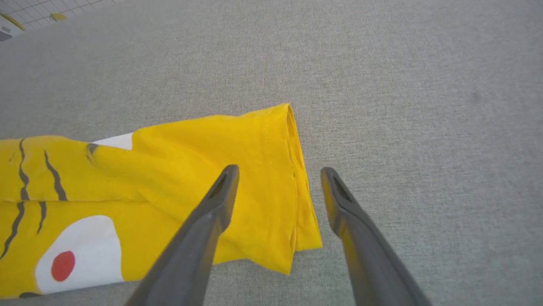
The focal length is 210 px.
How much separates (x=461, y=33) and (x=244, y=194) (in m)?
0.24

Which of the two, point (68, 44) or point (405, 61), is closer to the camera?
point (405, 61)

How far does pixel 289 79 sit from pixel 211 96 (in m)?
0.07

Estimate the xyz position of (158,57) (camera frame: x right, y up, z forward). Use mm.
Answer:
(-126, 107, 231)

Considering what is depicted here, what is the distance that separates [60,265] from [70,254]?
1.1 centimetres

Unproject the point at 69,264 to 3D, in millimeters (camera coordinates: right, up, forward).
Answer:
(-155, -85, 153)

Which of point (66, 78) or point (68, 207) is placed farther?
point (66, 78)

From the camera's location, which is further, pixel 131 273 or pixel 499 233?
pixel 131 273

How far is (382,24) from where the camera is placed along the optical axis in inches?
8.01

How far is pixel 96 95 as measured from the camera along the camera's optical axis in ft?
0.73

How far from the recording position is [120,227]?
159 mm

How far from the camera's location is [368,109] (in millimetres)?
165

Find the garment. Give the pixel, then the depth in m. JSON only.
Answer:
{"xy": [272, 170], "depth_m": 0.136}

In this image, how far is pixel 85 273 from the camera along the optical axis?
150 mm

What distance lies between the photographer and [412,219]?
13.4 cm

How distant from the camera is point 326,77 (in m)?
0.18

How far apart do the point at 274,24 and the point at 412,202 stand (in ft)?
0.70

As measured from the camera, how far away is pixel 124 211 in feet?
0.54
